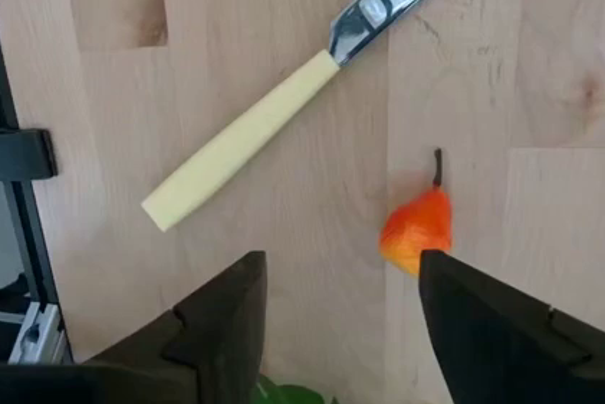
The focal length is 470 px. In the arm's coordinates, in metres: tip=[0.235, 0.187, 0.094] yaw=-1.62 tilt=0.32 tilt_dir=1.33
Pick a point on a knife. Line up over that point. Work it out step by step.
Knife: at (309, 68)
Spot straight below the gripper: (391, 171)
Gap right in the picture ~ -0.033 m
Gap up in the picture ~ 0.041 m
Picture right, in the arm's axes = (cos(yaw), sin(yaw)) = (cos(-1.62), sin(-1.62)) = (-0.049, -0.999)
Picture up, in the arm's axes = (-sin(yaw), cos(yaw)) = (0.999, -0.049)
Move = gap right * picture right + gap up * picture up = -0.033 * (-0.049, -0.999) + 0.041 * (0.999, -0.049) = (0.043, 0.031) m
Target = tip + move = (0.235, 0.187) + (0.043, 0.031) = (0.278, 0.218) m
Length of the move = sqrt(0.043**2 + 0.031**2) = 0.053 m
Lined up before moving (within 0.02 m)? 0.053 >= 0.02, so no
